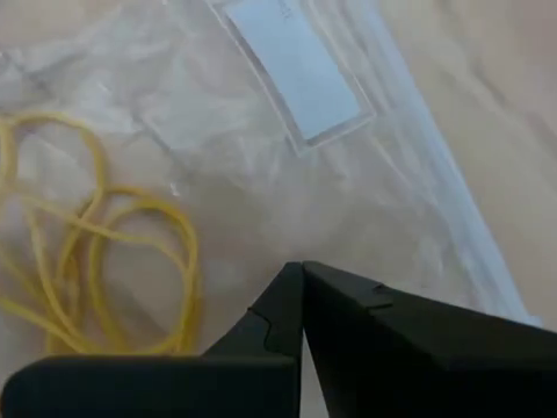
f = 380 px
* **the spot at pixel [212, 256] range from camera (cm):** 10.9
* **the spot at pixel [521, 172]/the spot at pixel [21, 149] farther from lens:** spot at pixel [521, 172]
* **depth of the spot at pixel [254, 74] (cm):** 11.2
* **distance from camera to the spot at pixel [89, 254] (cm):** 10.3
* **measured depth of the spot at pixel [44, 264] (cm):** 10.1
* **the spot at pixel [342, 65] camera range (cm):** 11.7
